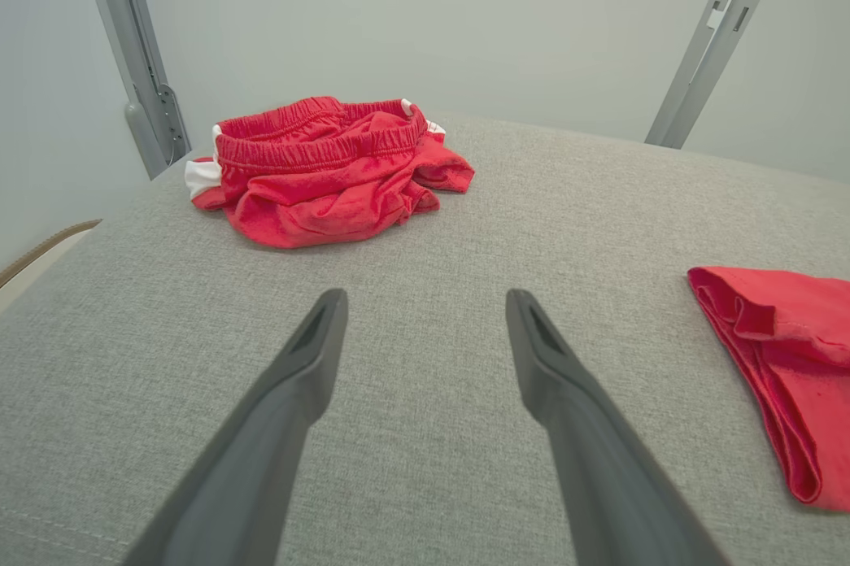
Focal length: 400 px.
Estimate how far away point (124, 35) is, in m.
0.67
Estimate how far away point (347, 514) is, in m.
0.17
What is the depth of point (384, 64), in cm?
73.8
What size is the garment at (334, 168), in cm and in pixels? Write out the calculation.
True size: about 19.9 cm
Opposite edges: (188, 185), (456, 155)
Apparent size = sqrt((456 - 188)^2 + (185 - 155)^2) = 270 px
